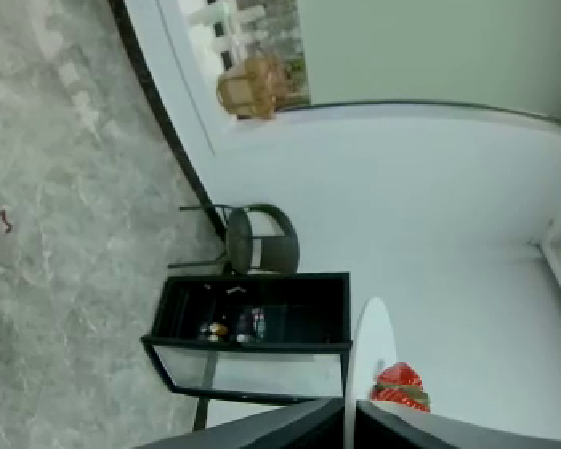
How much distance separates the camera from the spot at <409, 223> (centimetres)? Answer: 156.6
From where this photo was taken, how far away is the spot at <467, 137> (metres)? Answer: 1.091
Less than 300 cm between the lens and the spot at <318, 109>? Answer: yes
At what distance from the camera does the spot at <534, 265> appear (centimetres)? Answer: 126.8
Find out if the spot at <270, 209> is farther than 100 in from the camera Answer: no
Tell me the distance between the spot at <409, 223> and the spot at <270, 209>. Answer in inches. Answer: 38.5
